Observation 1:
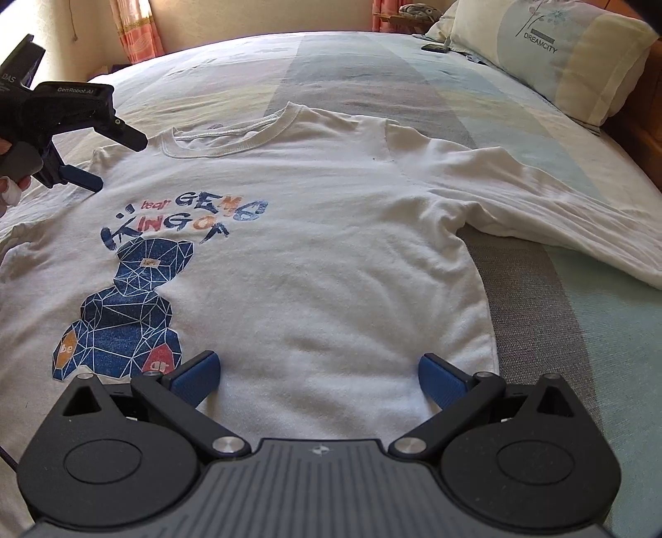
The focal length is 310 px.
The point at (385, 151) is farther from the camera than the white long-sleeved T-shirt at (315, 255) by 70 mm.
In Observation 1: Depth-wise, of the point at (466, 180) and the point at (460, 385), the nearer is the point at (460, 385).
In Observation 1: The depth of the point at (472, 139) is 294 mm.
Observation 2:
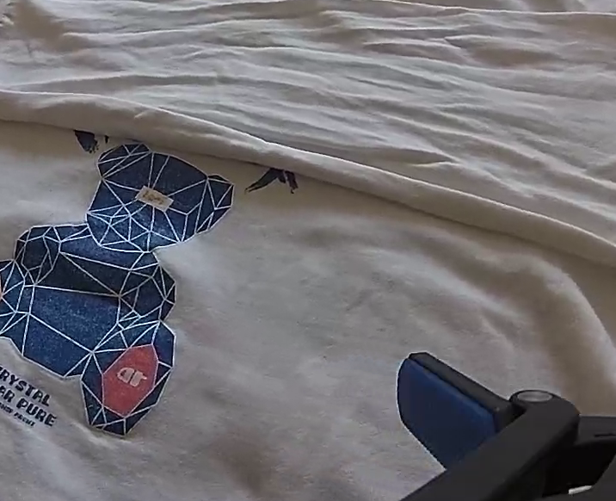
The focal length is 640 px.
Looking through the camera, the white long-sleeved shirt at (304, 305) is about 225 mm away.
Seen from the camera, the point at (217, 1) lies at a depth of 322 mm.
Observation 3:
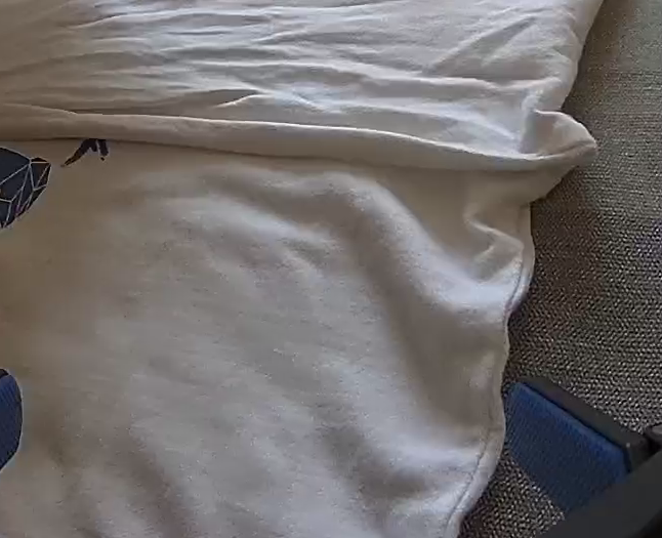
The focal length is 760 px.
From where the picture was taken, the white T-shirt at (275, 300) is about 222 mm away.
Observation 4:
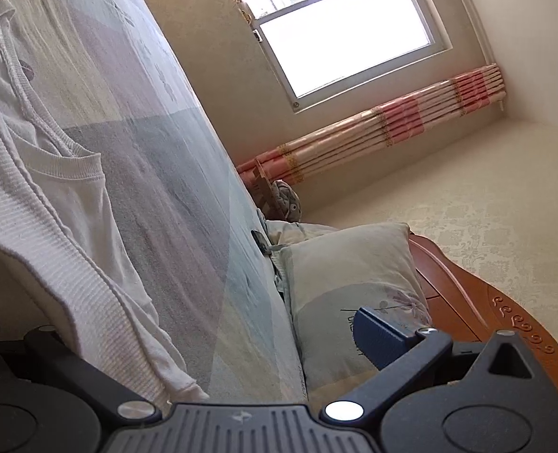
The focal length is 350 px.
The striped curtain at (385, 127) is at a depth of 2251 mm.
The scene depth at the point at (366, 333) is 121 mm.
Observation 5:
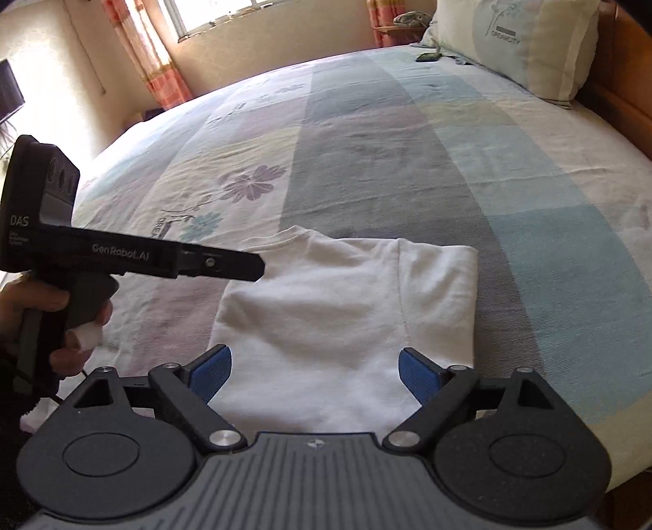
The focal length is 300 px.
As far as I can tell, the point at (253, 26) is 1705 mm from the camera.
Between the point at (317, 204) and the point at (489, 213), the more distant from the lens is the point at (317, 204).
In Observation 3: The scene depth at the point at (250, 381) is 211 mm.
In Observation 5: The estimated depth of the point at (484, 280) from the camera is 244 mm.
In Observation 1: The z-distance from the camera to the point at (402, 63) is 507 mm.
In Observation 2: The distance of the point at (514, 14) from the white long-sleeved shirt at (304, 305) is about 182 mm.
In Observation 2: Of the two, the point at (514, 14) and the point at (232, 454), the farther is the point at (514, 14).
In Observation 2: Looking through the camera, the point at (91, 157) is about 276 mm away.
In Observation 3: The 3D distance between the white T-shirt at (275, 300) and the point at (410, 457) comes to 63 mm.
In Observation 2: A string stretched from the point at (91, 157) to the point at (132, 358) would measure 106 mm.
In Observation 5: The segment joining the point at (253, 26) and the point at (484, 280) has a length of 2538 mm.
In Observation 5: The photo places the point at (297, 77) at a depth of 960 mm.
